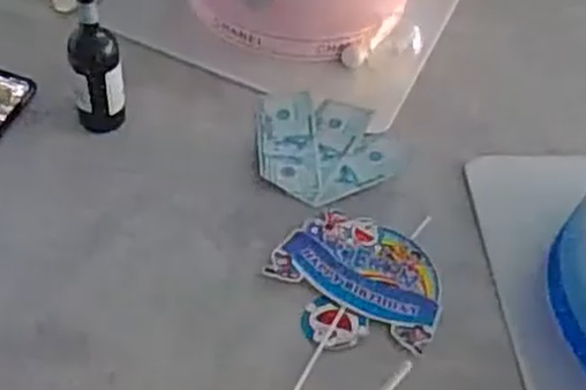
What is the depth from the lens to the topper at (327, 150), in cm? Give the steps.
Edge pixels: (255, 155), (400, 155)
Physical size across the view ≈ 11.0 cm
Apparent size = 400 - 255 = 145 px
Focal length ≈ 790 px
Distance from the camera = focal length · physical size / apparent size = 790 · 11.0 / 145 = 59.9 cm
